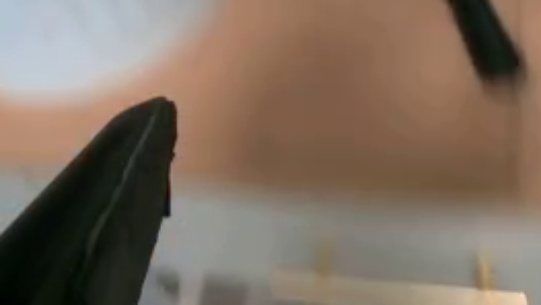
A string stretched from the point at column 410, row 110 to the point at column 214, row 182 would measure 96 millimetres.
Taking depth into account, the point at column 206, row 73 and the point at column 48, row 124 are 77 millimetres apart.
The camera's distance to the point at column 214, row 182 comes out to 315 millimetres.
The distance of the point at column 235, row 81 from the point at column 377, row 174 is about 84 millimetres.
Looking through the camera, the point at column 235, row 81 is about 331 millimetres away.
The image puts the point at column 206, row 73 at a depth of 335 millimetres.
